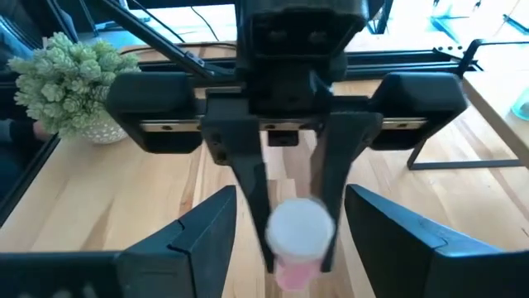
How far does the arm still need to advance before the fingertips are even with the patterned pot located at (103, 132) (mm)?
264 millimeters

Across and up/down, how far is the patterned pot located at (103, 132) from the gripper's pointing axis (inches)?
Left by 9.7 inches, then down by 2.2 inches

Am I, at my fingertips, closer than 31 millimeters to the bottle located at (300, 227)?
Yes

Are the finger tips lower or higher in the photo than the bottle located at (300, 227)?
Higher

